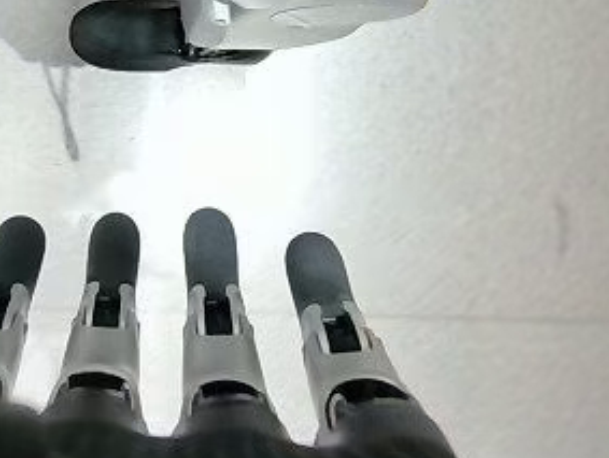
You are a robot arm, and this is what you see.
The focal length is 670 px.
(1) Straight-line distance, the point at (x=431, y=381) to the point at (x=364, y=205)?
[A] 82 mm
[B] 178 mm
Solution: [B] 178 mm
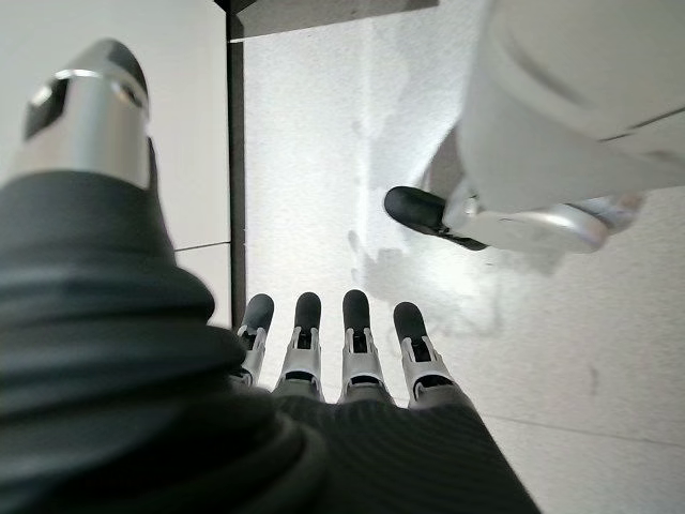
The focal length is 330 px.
(2) Straight-line distance, the point at (x=478, y=275) to the point at (x=501, y=276)?
[A] 8 mm
[B] 4 mm
[C] 16 mm
[D] 32 mm
Solution: [D] 32 mm
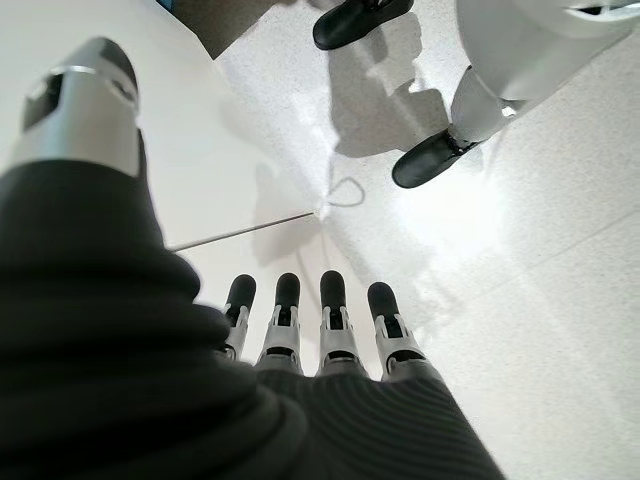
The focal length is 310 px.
(3) Straight-line distance, the point at (x=626, y=379) to the point at (x=196, y=70)?
[A] 814 mm
[B] 174 mm
[C] 376 mm
Solution: [A] 814 mm
